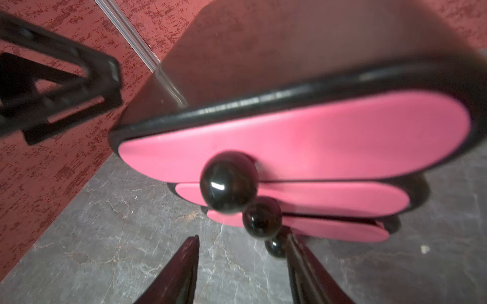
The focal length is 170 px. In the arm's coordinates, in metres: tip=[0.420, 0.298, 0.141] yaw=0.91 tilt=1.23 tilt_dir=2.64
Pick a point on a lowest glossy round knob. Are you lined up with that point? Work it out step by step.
Lowest glossy round knob: at (275, 247)
Spot straight below the gripper: (288, 277)
Offset right in the image: about 0.000 m
Offset up in the image: about 0.018 m
Image right, in the arm's axes = (cos(yaw), sin(yaw)) = (cos(0.91), sin(0.91)) = (0.614, 0.790)
Image up, in the arm's axes = (-sin(yaw), cos(yaw)) = (-0.790, 0.614)
Move = offset right * image right + offset up * image up = 0.000 * (0.614, 0.790) + 0.018 * (-0.790, 0.614) = (-0.014, 0.011) m
Target = tip + move = (0.420, 0.298) + (-0.014, 0.011) = (0.406, 0.309) m
Distance to move = sqrt((-0.014)^2 + 0.011^2) = 0.018 m
Lined up (within 0.02 m)? 0.018 < 0.02, so yes
